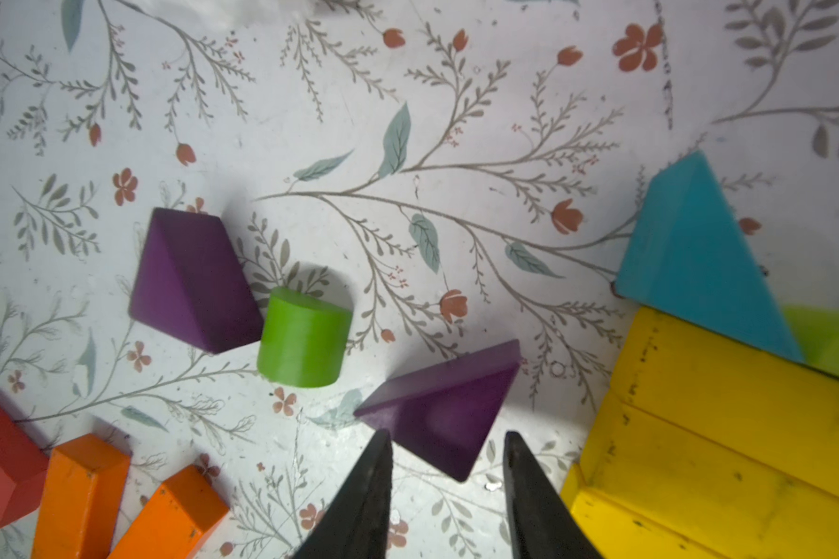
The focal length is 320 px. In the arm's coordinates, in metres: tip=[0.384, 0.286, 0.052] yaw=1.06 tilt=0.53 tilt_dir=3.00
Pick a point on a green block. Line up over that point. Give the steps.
Green block: pixel (305, 329)
Where the gripper would land: (454, 437)
Gap right in the image ~ -0.059 m
Gap up in the image ~ 0.030 m
Image right, in the arm's axes = (cos(yaw), sin(yaw)) = (cos(1.06), sin(1.06)) = (0.489, 0.872)
Image up, in the arm's axes = (-sin(yaw), cos(yaw)) = (-0.872, 0.489)
Move = gap right * image right + gap up * image up = -0.059 * (0.489, 0.872) + 0.030 * (-0.872, 0.489) = (-0.055, -0.037) m
New position = tip + move = (0.384, 0.286) + (-0.055, -0.037) = (0.329, 0.249) m
Distance to move = sqrt((-0.055)**2 + (-0.037)**2) = 0.066 m
Lined up to begin with (within 0.02 m)? 0.066 >= 0.02, so no
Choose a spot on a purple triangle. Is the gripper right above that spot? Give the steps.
Purple triangle: pixel (192, 299)
Where the gripper would land: (454, 437)
Gap right in the image ~ -0.097 m
Gap up in the image ~ 0.041 m
Image right, in the arm's axes = (cos(yaw), sin(yaw)) = (cos(1.06), sin(1.06)) = (0.489, 0.872)
Image up, in the arm's axes = (-sin(yaw), cos(yaw)) = (-0.872, 0.489)
Move = gap right * image right + gap up * image up = -0.097 * (0.489, 0.872) + 0.041 * (-0.872, 0.489) = (-0.083, -0.065) m
New position = tip + move = (0.384, 0.286) + (-0.083, -0.065) = (0.301, 0.221) m
Distance to move = sqrt((-0.083)**2 + (-0.065)**2) = 0.105 m
Lined up (within 0.02 m)? 0.105 >= 0.02, so no
